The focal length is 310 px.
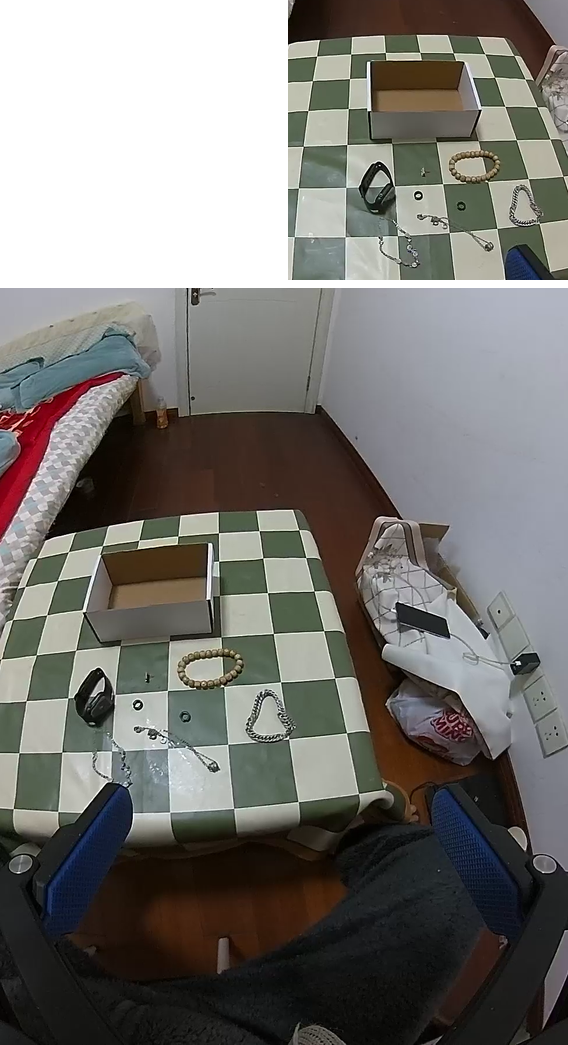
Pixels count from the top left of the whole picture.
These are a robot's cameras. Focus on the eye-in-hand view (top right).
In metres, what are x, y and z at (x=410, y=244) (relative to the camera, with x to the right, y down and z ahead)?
(-0.021, 0.145, 0.412)

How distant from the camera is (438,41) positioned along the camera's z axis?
0.687 meters

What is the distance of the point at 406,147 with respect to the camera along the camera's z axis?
50.6 cm

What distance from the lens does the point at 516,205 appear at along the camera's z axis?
0.468m

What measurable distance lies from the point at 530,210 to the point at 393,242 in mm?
222

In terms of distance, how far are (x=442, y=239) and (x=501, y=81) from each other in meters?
0.360

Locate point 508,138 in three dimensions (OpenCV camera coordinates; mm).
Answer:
(146, -5, 546)

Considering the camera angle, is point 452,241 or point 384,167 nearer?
point 452,241

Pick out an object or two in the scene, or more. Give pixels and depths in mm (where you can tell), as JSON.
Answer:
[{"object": "chunky silver chain", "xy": [525, 204]}, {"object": "tiny stud", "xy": [423, 171], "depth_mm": 479}, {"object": "empty white cardboard box", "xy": [421, 99], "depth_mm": 569}, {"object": "black smart band", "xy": [377, 187]}, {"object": "green-and-cream checked table", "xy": [320, 262], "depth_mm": 377}, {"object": "wooden bead bracelet", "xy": [475, 165]}]

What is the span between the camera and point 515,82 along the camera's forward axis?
637 millimetres

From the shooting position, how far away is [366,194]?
44.8cm

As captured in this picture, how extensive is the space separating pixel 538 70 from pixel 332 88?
43.88 inches

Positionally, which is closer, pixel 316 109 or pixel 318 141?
pixel 318 141

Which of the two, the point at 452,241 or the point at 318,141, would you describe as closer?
the point at 452,241

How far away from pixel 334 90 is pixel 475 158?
29.0 cm

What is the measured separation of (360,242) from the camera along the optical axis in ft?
1.323

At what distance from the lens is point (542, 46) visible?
4.932ft

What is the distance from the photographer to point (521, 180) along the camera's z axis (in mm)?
497
